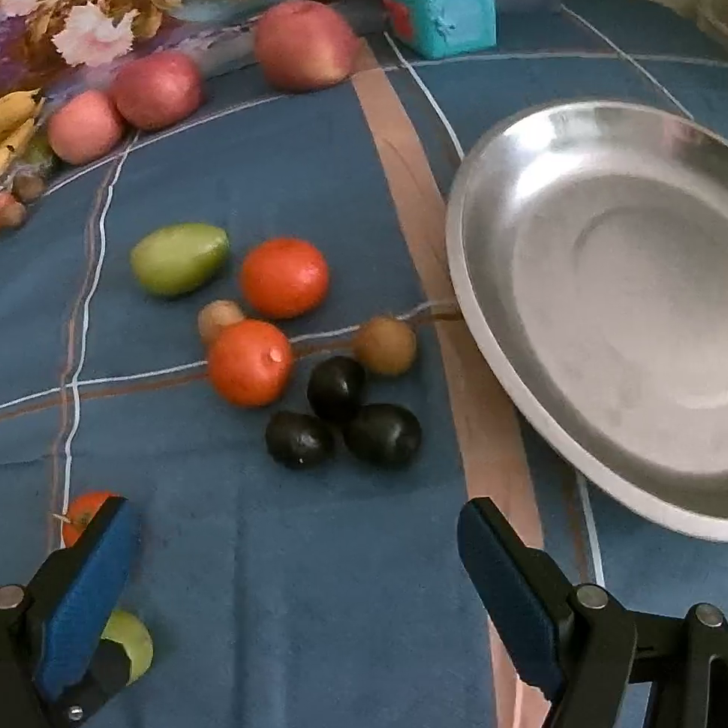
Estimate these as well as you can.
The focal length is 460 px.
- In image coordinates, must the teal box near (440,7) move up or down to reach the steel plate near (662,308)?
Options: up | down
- down
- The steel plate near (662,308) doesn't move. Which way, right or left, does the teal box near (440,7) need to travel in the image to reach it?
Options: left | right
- right
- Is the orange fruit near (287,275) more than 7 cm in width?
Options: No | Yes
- No
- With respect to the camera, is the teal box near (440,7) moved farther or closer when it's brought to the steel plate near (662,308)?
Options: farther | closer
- closer
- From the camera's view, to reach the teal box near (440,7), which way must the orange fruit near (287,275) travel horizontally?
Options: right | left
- right
